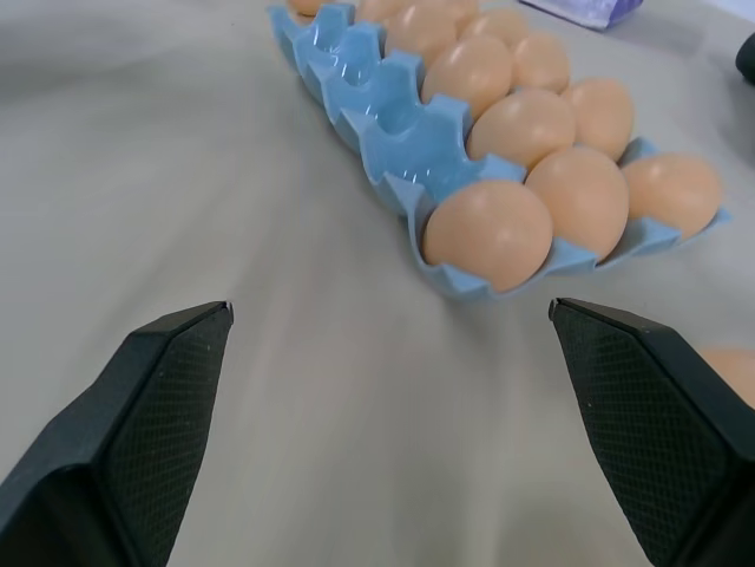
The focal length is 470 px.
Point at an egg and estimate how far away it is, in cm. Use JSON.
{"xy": [491, 230], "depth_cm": 16.3}
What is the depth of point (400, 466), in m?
0.139
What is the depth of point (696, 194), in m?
0.194
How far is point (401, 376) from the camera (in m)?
0.162
